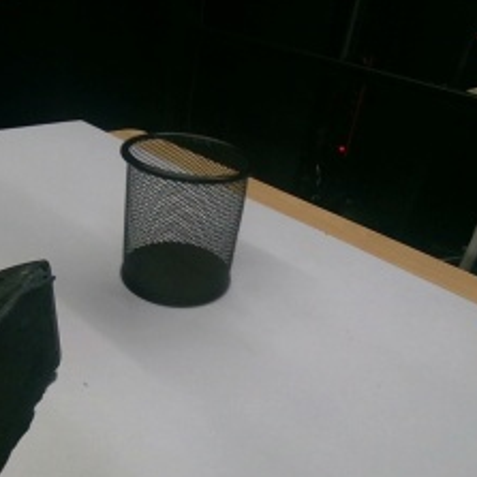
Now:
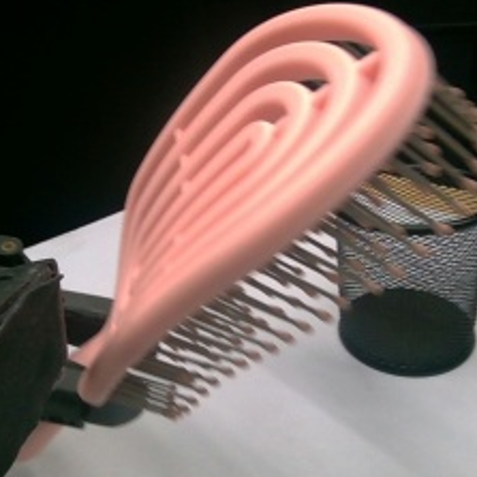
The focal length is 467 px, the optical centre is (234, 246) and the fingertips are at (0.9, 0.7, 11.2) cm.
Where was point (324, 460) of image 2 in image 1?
[74, 357]
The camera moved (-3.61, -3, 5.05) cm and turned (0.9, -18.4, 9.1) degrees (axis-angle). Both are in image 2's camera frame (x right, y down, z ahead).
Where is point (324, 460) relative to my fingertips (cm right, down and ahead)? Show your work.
Match in image 1: (74, 357)
Lens distortion: small
Without the rotation = (74, 357) rotated by (-0.9, 18.4, -9.1) degrees = (248, 370)
Parallax in y = 370 - 460 = -90 px
Pixels from centre = 370 - 246 = 124 px
Depth = (focal length * move down - pixels from centre * move ahead) / parallax = (467 * (-3) - 124 * 5.05) / (-90) = (-1401 - 626.2) / (-90) = -2027.2 / (-90) = 22.5 cm
Right of the camera = (x - centre x) * depth / focal length = (324 - 234) * 22.5 / 467 = 4.3 cm
Down from the camera = (y - centre y) * depth / focal length = (460 - 246) * 22.5 / 467 = 10.3 cm
Offset = (right, down, depth) - fingertips = (4.3, 10.3, 22.5) - (0.9, 0.7, 11.2) = (3.4, 9.6, 11.3) cm
Between the fingers? no
